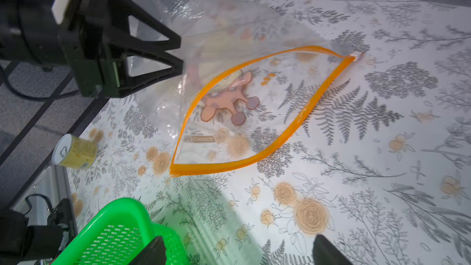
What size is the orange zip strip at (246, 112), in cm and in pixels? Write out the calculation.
Real size ≈ 29.9 cm
Edges: (190, 175), (306, 46)
Apparent size = √((306 - 190)² + (175 - 46)²) = 173 px
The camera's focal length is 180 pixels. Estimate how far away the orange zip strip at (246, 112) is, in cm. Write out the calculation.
Distance = focal length × real size / apparent size = 180 × 29.9 / 173 = 31.1 cm
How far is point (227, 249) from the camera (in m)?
0.26
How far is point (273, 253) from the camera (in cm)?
23.4
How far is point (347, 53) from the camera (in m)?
0.29
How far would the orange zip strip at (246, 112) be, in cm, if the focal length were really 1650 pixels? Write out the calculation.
Distance = focal length × real size / apparent size = 1650 × 29.9 / 173 = 285.2 cm
